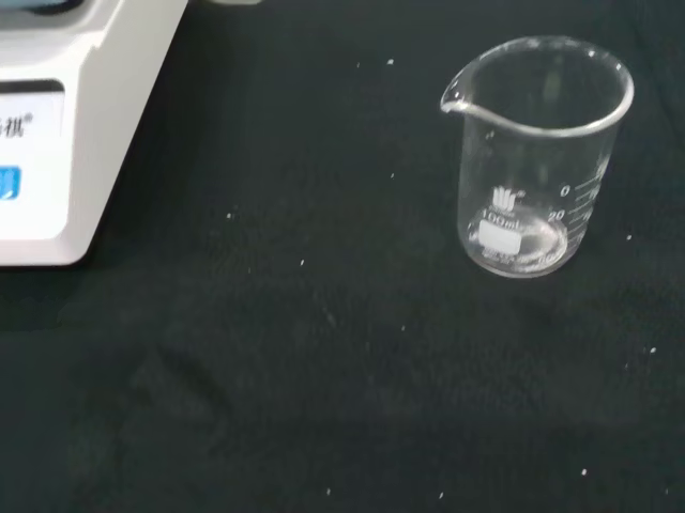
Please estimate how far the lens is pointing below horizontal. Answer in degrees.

52 deg

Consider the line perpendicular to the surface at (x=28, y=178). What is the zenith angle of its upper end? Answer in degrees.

25 deg

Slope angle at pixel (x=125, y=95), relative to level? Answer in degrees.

86 deg

